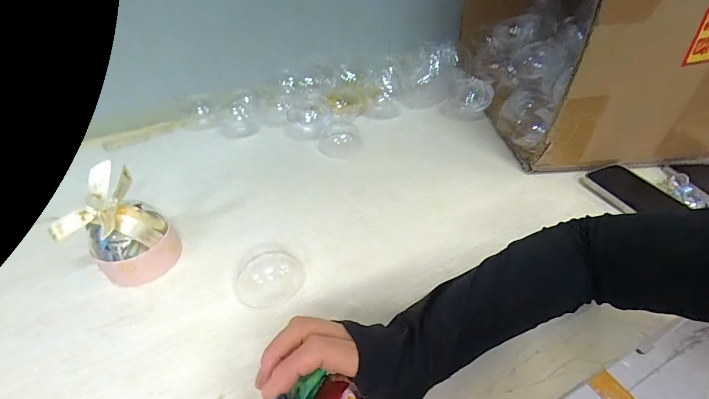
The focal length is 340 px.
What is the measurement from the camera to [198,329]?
1.139ft

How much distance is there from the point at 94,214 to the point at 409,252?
1.152ft

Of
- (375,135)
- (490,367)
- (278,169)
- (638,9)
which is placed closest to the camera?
(490,367)

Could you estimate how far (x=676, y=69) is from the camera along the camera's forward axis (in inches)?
16.11

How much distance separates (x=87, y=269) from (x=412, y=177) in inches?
17.42

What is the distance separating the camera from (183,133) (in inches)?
24.56

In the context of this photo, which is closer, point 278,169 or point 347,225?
point 347,225

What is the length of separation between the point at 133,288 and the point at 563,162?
1.930 ft

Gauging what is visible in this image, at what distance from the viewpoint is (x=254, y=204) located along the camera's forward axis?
1.615 ft

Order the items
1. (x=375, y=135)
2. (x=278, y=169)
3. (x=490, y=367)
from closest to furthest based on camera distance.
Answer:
(x=490, y=367)
(x=278, y=169)
(x=375, y=135)

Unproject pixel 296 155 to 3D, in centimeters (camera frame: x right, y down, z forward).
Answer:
(-9.9, -7.5, 58.2)

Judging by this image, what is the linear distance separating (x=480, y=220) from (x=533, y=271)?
0.427 feet

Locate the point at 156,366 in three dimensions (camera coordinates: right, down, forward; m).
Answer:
(-0.187, 0.157, 0.320)

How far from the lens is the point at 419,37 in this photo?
0.703 metres

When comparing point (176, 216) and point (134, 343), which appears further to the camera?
point (176, 216)

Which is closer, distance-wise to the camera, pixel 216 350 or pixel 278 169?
pixel 216 350

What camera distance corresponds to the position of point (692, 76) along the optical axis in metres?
0.413

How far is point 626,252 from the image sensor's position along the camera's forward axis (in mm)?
304

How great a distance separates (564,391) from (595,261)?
4.71 inches

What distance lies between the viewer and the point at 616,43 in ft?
1.269

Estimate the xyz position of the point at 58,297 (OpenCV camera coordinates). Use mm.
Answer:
(-331, 109, 379)

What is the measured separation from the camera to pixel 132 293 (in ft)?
1.251

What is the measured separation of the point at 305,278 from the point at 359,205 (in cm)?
13.6
